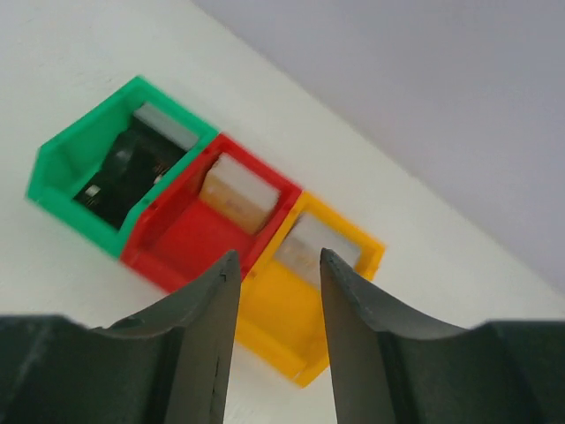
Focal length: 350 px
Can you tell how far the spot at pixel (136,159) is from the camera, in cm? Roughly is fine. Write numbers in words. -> Forty-two centimetres
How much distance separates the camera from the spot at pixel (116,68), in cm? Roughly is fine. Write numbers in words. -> Fifty centimetres
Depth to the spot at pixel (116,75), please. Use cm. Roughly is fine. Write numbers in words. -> Forty-nine centimetres
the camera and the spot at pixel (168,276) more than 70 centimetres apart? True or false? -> False
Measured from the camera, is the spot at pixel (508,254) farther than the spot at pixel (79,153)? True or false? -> True
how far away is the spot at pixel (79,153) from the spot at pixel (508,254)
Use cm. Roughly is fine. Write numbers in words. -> Sixty-four centimetres
